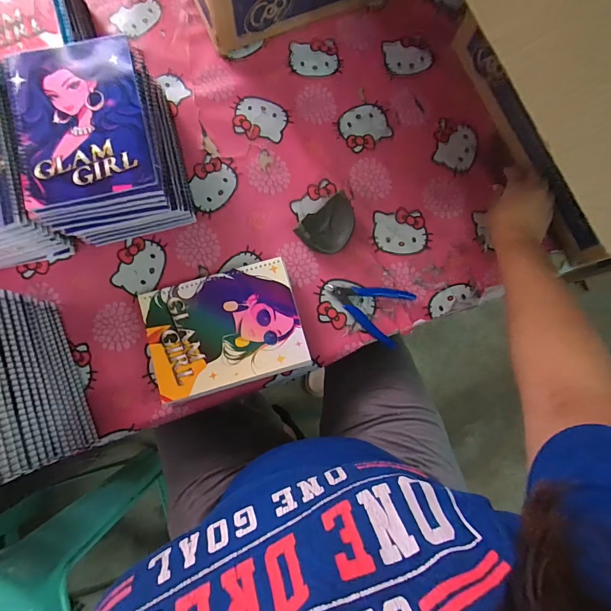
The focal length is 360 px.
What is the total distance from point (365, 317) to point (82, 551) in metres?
0.673

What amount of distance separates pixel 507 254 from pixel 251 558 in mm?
447

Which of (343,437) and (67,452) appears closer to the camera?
(67,452)

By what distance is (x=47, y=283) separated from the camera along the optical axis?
0.510 m

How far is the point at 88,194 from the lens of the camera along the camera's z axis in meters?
0.417

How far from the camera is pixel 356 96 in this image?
1.859 ft

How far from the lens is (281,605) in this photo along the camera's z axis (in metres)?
0.211

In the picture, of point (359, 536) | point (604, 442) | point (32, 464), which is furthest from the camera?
point (32, 464)

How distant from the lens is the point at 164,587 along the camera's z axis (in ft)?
0.784

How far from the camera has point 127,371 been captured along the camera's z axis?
19.40 inches

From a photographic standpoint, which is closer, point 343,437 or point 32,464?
point 32,464

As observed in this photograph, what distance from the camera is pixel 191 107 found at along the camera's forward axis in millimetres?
552

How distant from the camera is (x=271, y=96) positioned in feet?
1.850

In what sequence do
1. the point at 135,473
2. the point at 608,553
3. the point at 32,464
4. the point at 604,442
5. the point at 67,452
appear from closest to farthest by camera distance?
the point at 608,553, the point at 604,442, the point at 32,464, the point at 67,452, the point at 135,473

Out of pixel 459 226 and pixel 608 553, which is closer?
pixel 608 553

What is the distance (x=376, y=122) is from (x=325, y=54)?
13.7 cm

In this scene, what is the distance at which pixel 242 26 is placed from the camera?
0.529 metres

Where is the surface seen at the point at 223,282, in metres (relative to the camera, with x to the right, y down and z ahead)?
(-0.112, -0.031, 0.492)

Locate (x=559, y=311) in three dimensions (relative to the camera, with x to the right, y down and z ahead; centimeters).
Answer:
(27.7, 0.6, 39.5)

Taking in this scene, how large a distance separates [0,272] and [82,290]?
0.372 feet

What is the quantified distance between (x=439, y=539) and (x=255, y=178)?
0.490 metres

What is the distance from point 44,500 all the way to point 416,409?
1.093m

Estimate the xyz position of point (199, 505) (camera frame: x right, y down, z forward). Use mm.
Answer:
(-146, 275, 498)
